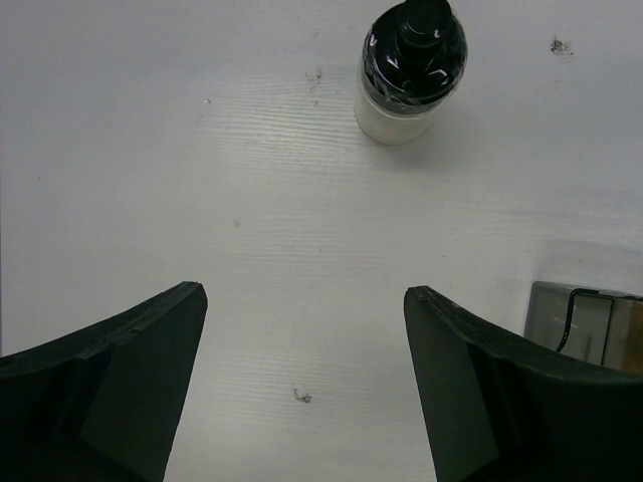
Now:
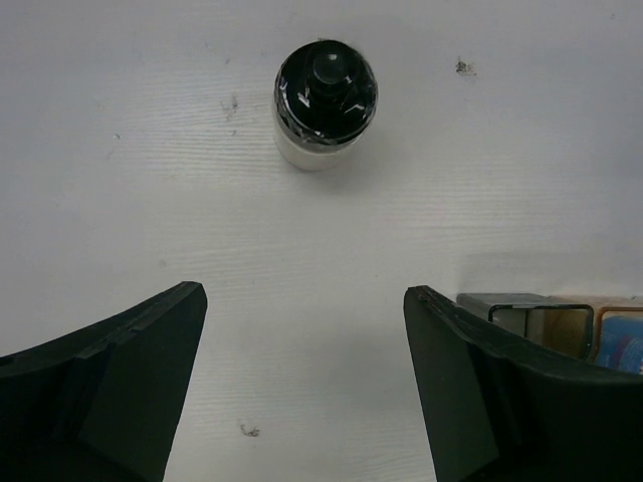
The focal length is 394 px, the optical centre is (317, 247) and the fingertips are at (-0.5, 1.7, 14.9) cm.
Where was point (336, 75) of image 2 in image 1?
[428, 24]
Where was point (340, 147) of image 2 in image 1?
[423, 108]
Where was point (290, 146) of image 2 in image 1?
[372, 109]
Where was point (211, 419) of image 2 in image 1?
[267, 379]
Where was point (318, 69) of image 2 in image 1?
[411, 19]
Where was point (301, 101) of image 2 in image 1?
[389, 62]
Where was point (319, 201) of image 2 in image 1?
[394, 176]
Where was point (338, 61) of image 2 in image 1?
[431, 9]
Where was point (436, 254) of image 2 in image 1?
[513, 239]
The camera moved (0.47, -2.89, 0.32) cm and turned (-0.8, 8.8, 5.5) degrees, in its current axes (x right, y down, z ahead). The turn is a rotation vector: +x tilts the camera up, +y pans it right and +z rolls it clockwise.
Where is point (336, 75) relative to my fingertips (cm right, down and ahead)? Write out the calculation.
Match in image 1: (428, 24)
Lens distortion: small
Corrected for the turn = (428, 24) rotated by (0.8, -8.8, -5.5) degrees = (344, 16)
Shift in y = 16 - 75 = -59 px
Pixels from centre = 16 - 247 = -231 px
Depth = (focal length * move down - pixels from centre * move ahead) / shift = (394 * (-2.89) - (-231) * 0.32) / (-59) = (-1138.66 - (-73.92)) / (-59) = -1064.74 / (-59) = 18.0 cm
Right of the camera = (x - centre x) * depth / focal length = (336 - 317) * 18.0 / 394 = 0.9 cm
Down from the camera = (y - centre y) * depth / focal length = (75 - 247) * 18.0 / 394 = -7.9 cm
From the fingertips = (right, down, depth) - fingertips = (0.9, -7.9, 18.0) - (-0.5, 1.7, 14.9) = (1.4, -9.6, 3.1) cm
If I closed now, would that point be between the fingertips? no
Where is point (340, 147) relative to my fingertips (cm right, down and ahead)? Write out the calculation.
Match in image 1: (423, 108)
Lens distortion: small
Corrected for the turn = (423, 108) rotated by (0.8, -8.8, -5.5) degrees = (347, 99)
Shift in y = 99 - 147 = -48 px
Pixels from centre = 99 - 247 = -148 px
Depth = (focal length * move down - pixels from centre * move ahead) / shift = (394 * (-2.89) - (-148) * 0.32) / (-48) = (-1138.66 - (-47.36)) / (-48) = -1091.3 / (-48) = 22.7 cm
Right of the camera = (x - centre x) * depth / focal length = (340 - 317) * 22.7 / 394 = 1.3 cm
Down from the camera = (y - centre y) * depth / focal length = (147 - 247) * 22.7 / 394 = -5.8 cm
From the fingertips = (right, down, depth) - fingertips = (1.3, -5.8, 22.7) - (-0.5, 1.7, 14.9) = (1.8, -7.5, 7.8) cm
If I closed now, would that point be between the fingertips? no
